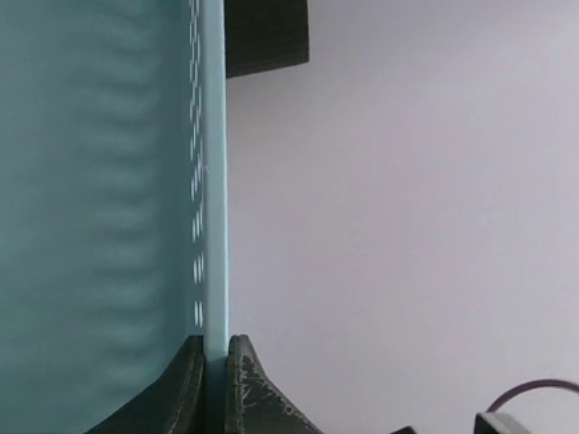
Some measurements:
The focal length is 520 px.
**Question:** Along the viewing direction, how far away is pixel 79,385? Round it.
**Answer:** Looks like 18 centimetres.

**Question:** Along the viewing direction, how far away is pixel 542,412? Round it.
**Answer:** Looks like 68 centimetres.

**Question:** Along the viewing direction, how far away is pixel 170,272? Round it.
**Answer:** Looks like 19 centimetres.

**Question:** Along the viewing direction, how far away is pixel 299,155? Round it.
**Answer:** Looks like 67 centimetres.

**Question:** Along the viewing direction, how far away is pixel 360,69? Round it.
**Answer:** Looks like 66 centimetres.

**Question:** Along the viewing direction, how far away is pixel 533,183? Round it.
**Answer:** Looks like 66 centimetres.

